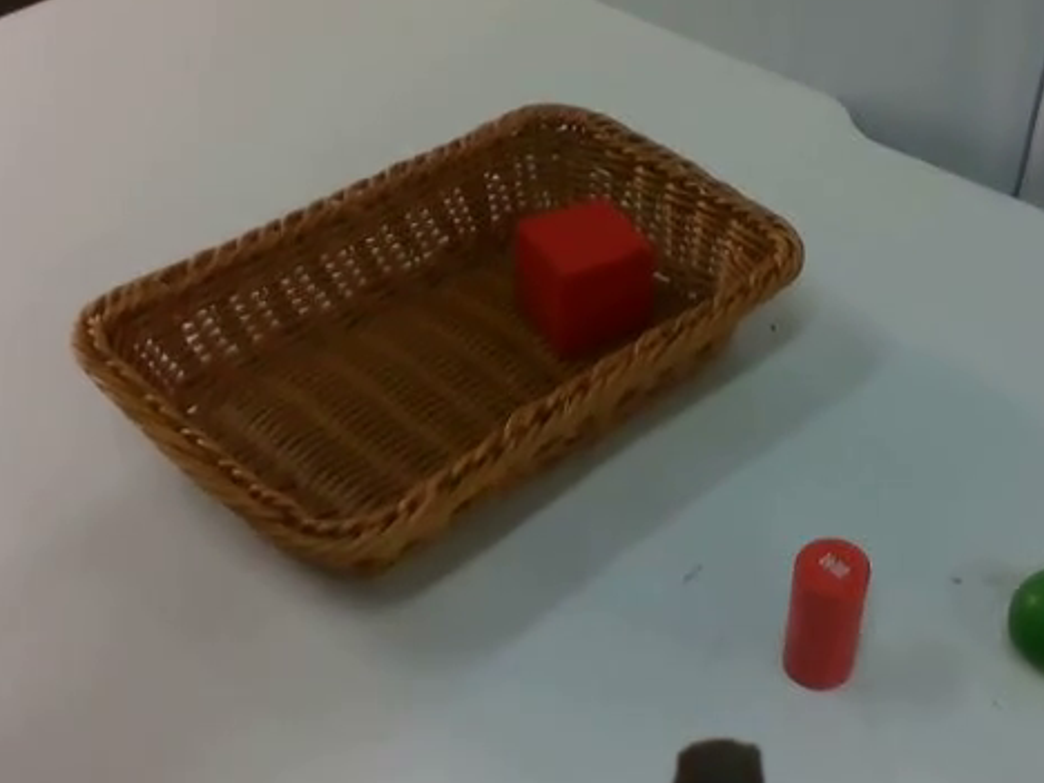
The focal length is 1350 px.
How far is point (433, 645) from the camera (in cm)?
55.4
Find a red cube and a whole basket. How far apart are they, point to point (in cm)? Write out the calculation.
Red cube: at (581, 259), depth ≈ 63.6 cm
Whole basket: at (337, 366), depth ≈ 65.8 cm
Gap in the image plane ≈ 12.9 cm
Depth gap = 65.8 - 63.6 = 2.2 cm
Straight-line distance = √(gap in the image plane² + depth gap²) = √(12.9² + 2.2²) = 13.1 cm
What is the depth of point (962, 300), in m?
0.738
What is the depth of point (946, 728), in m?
0.533
